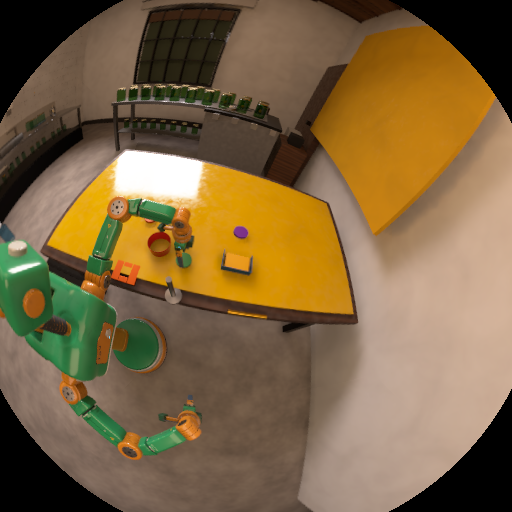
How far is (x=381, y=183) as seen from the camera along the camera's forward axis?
33.29 inches

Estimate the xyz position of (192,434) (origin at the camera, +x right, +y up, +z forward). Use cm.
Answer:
(-16.0, -44.9, 24.9)

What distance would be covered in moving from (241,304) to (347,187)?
147.2cm

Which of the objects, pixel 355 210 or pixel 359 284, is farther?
pixel 355 210

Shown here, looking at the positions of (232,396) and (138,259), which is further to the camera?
(232,396)

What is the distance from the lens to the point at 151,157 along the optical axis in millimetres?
972

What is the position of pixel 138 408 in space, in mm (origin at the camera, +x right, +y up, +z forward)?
(-859, -1115, 703)

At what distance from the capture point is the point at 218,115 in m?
1.605

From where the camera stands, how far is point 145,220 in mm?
704

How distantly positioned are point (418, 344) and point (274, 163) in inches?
101.31

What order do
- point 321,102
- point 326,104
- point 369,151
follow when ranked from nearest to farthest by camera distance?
point 369,151
point 326,104
point 321,102

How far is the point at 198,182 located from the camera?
38.16 inches

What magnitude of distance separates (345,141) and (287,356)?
2046mm

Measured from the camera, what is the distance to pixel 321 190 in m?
1.898

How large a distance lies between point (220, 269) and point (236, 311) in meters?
0.192

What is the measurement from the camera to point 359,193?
1050 mm

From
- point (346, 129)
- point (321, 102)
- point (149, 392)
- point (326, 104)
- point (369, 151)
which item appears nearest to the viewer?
point (149, 392)

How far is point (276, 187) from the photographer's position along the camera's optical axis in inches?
47.67

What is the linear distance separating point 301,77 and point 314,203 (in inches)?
130.38

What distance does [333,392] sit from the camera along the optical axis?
0.955 metres

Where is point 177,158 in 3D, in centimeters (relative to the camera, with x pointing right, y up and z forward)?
(-57.5, 71.4, 104.5)

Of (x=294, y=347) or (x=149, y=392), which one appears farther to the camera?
(x=294, y=347)

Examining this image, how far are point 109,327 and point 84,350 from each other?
0.142 m
